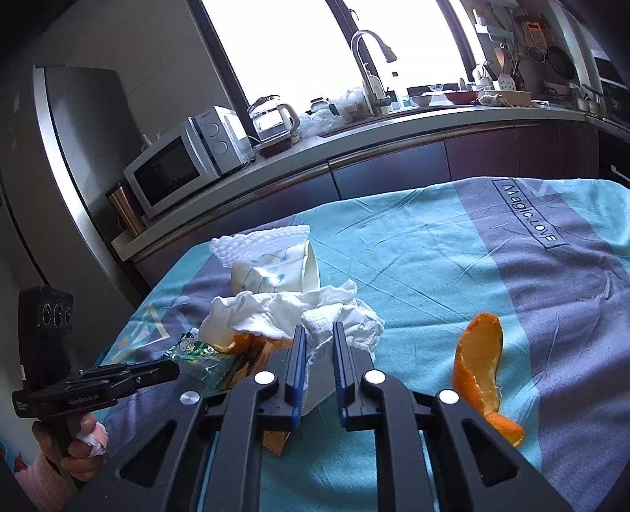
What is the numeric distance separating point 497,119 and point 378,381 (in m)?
0.861

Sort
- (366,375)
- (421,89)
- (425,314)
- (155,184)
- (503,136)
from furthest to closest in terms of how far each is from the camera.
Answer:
1. (421,89)
2. (155,184)
3. (503,136)
4. (425,314)
5. (366,375)

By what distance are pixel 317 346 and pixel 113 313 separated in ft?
3.118

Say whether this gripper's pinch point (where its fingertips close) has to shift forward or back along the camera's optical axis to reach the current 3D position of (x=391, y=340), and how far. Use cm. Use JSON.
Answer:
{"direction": "forward", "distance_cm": 3.8}

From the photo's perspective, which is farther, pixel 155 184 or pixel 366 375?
pixel 155 184

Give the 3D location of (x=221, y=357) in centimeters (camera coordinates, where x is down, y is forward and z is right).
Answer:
(7.3, 18.8, -8.2)

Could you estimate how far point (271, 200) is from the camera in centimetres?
61.1

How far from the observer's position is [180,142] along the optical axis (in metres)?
0.632

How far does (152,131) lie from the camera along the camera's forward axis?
810 mm

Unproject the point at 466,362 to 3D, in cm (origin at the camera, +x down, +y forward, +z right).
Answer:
(4.9, 10.6, 8.1)

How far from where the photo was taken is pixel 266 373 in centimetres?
8.1

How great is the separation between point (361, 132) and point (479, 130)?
38.6cm

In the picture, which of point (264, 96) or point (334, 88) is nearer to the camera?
point (264, 96)

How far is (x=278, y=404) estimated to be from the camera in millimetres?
71

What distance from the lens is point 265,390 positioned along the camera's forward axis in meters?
0.073

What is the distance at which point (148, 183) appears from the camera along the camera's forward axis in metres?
0.714

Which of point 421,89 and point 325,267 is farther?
point 421,89

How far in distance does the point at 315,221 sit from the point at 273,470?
321mm

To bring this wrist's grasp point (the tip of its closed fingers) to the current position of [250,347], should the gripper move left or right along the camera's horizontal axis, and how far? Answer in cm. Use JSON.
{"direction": "left", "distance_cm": 5.6}

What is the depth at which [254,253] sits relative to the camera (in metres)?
0.245

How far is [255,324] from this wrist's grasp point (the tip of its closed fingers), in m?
0.042

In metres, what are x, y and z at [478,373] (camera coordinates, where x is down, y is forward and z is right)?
(0.054, 0.101, 0.088)

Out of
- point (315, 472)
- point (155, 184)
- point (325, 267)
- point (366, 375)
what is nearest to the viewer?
point (366, 375)

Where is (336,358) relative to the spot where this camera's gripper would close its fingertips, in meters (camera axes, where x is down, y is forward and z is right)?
(-0.001, -0.034, 0.007)

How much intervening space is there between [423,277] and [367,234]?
0.350 feet

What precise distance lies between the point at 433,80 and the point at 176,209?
141.0cm

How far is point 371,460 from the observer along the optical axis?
0.341 ft
